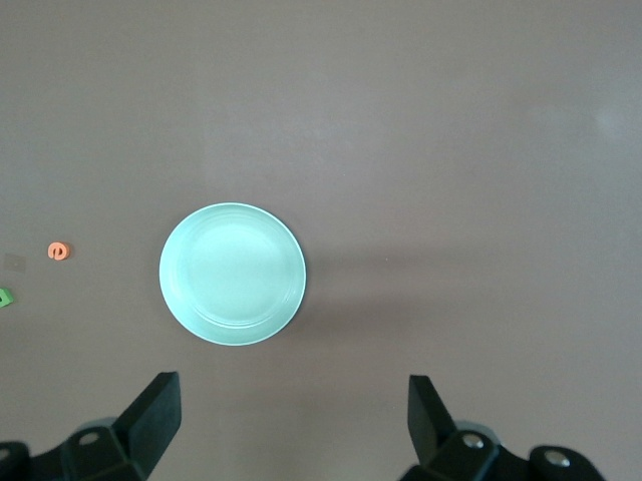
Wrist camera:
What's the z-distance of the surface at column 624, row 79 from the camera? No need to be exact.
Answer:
Somewhere near 52 centimeters.
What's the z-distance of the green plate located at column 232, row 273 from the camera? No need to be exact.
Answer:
Somewhere near 55 centimeters.
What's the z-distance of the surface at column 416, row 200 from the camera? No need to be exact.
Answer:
Somewhere near 54 centimeters.
